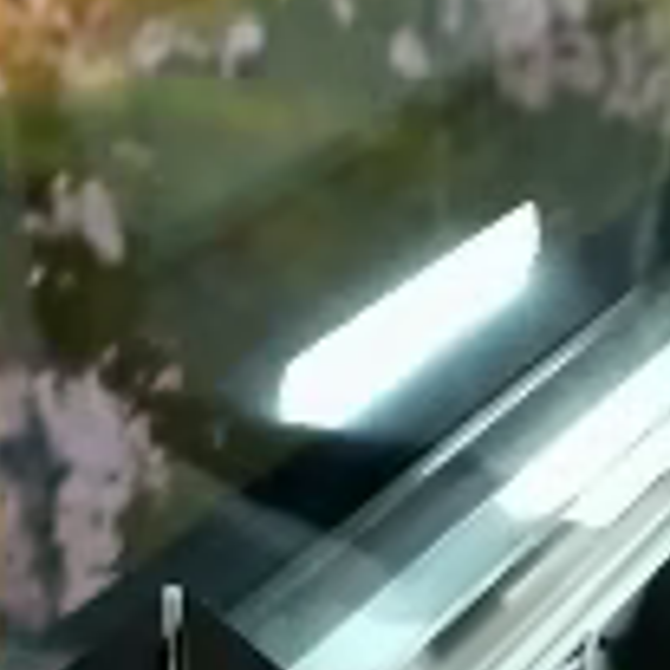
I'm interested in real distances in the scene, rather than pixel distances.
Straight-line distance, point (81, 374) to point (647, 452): 15.7 inches.
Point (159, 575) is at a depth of 20.1 inches.
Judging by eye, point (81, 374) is 17.8 inches from the camera.
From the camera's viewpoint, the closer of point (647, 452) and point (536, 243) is point (536, 243).
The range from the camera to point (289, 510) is 22.1 inches.
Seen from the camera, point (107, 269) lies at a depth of 17.6 inches.
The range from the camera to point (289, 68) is 19.2 inches.
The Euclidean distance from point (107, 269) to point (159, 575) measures 4.6 inches.
